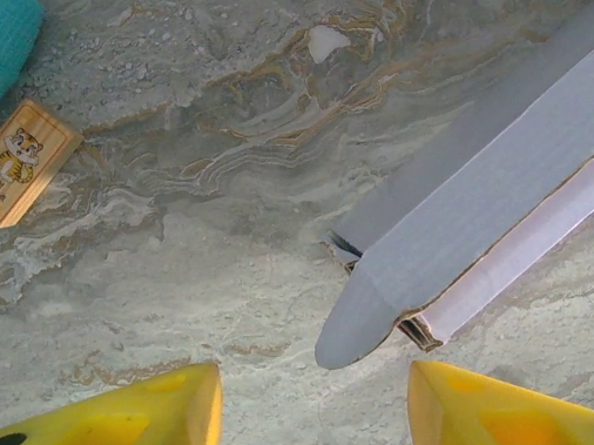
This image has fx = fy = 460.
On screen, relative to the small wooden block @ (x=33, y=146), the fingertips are lower.
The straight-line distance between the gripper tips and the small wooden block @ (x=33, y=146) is 199 millimeters.
